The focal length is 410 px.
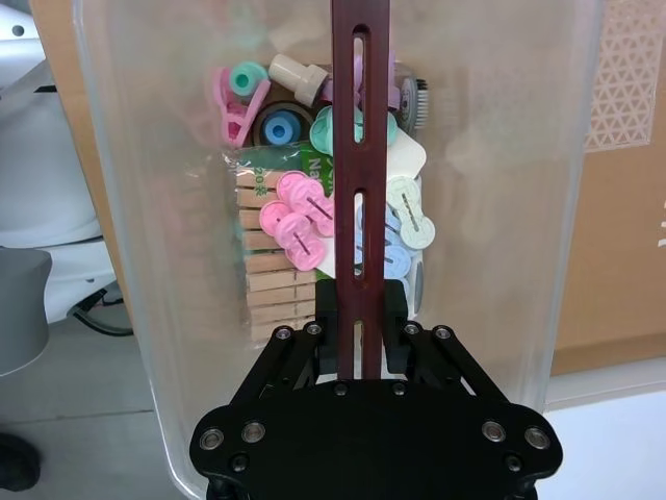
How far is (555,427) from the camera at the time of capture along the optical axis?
1.254 ft

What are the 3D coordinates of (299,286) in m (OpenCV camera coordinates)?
(-0.024, 0.026, 0.300)

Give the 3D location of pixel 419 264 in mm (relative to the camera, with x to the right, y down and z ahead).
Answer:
(66, 10, 305)

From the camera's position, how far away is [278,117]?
26.3 centimetres

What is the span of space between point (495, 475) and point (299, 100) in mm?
238

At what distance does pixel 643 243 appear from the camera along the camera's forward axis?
36.9 centimetres

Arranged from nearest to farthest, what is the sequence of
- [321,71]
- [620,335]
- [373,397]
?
[373,397] < [321,71] < [620,335]

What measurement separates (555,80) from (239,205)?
7.68 inches

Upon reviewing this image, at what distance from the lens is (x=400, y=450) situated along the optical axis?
0.10 metres

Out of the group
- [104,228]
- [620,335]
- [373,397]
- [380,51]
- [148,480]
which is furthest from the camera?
[148,480]

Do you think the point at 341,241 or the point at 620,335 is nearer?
the point at 341,241

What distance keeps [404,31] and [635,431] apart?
1.398 ft

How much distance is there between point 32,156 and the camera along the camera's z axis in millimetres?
409

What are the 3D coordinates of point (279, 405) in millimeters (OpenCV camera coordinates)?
(-15, 44, 117)

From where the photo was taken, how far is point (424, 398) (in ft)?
0.39

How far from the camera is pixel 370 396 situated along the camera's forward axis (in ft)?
0.39

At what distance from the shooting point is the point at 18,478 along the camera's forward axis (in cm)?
92.2

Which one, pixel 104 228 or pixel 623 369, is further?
pixel 623 369

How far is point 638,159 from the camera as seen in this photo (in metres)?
0.34

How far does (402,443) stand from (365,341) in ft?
0.22

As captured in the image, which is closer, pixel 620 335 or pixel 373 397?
pixel 373 397

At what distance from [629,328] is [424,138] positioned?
0.29 metres

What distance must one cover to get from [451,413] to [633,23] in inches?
13.73
